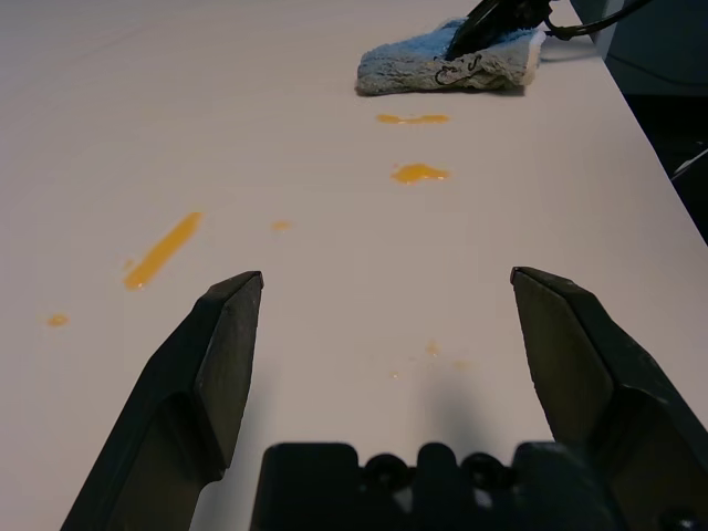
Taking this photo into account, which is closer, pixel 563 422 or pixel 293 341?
pixel 563 422

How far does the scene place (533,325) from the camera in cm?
11.1

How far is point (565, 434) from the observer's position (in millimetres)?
91

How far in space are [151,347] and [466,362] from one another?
13.7cm

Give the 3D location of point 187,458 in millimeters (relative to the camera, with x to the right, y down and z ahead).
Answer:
(-32, 37, 84)

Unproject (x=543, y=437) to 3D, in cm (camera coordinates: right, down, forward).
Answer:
(6.8, 6.1, 15.6)

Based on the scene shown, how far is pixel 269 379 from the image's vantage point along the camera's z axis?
179 mm

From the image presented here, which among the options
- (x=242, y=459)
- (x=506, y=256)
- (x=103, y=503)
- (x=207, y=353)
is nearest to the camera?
(x=103, y=503)

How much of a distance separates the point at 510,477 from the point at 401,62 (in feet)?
1.267

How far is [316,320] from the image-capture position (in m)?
0.202

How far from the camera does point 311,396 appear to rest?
0.172 meters

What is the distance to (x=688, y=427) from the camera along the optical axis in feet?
0.230

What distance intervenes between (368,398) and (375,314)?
4.5 centimetres

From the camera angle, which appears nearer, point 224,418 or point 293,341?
point 224,418

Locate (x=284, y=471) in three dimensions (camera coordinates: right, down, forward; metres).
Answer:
(-0.010, 0.029, 0.063)

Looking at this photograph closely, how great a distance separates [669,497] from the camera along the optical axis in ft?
0.229

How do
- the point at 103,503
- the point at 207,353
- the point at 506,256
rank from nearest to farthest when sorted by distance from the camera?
the point at 103,503 < the point at 207,353 < the point at 506,256

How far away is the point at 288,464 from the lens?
6.4cm

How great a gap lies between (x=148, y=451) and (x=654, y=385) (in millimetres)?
87

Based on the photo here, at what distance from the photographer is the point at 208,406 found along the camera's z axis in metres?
0.084

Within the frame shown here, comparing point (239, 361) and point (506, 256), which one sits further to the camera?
point (506, 256)

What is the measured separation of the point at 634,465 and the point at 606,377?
0.016 meters

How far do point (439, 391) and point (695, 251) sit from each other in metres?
0.169
